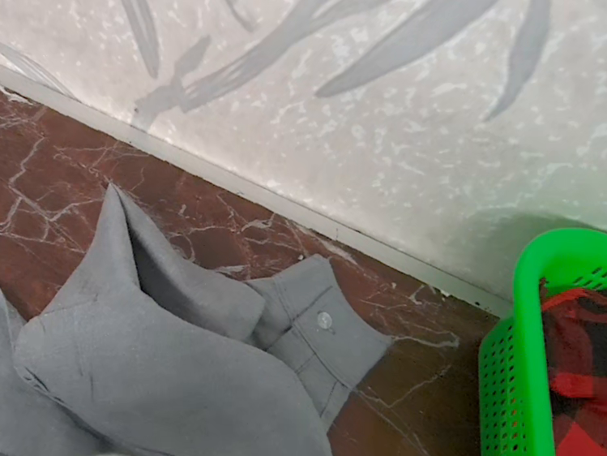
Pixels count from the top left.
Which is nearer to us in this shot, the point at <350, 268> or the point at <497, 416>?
Between the point at <350, 268> and the point at <497, 416>, the one that comes first in depth is the point at <497, 416>.
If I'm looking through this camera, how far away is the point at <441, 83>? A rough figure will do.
The point at <441, 83> lies at roughly 42cm from the camera.
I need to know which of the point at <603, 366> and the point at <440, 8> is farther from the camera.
Between the point at <603, 366> and the point at <440, 8>, the greater distance from the camera belongs to the point at <603, 366>.
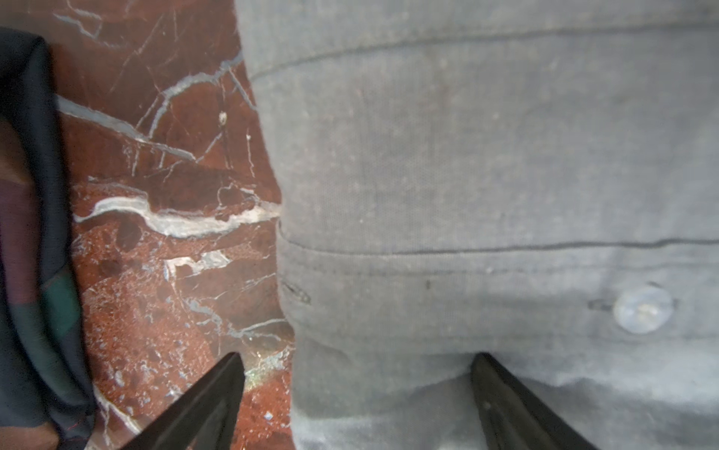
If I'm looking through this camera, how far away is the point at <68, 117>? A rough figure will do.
The point at <68, 117> lies at roughly 12cm from the camera.
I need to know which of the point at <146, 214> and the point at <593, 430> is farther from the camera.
Between the point at <146, 214> and the point at <593, 430>, the greater distance from the camera belongs to the point at <146, 214>.
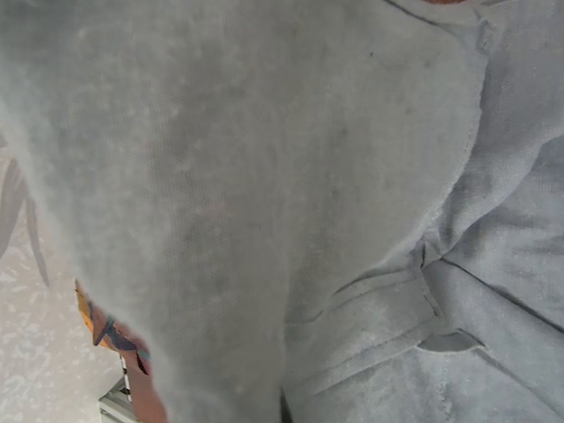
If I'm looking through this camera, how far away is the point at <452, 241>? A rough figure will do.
The point at <452, 241> lies at roughly 19cm from the camera.
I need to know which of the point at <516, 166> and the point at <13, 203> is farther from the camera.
Between the point at <516, 166> and the point at <13, 203>, the greater distance from the camera belongs to the point at <13, 203>.
